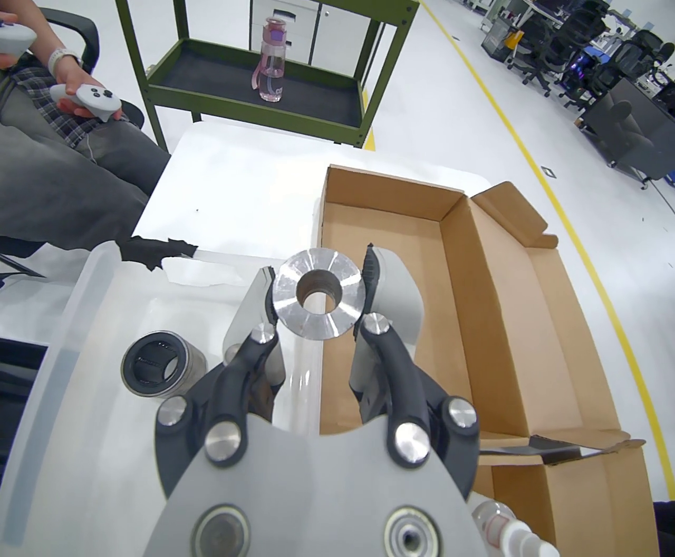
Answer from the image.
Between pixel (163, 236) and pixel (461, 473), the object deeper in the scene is pixel (163, 236).
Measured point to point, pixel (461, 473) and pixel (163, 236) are 37.9 centimetres apart.
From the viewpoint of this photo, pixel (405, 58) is 231.5 centimetres away.
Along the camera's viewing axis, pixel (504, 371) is 26.3 centimetres out.
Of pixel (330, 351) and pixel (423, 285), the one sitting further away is pixel (423, 285).
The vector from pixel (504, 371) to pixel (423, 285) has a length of 14.2 centimetres.
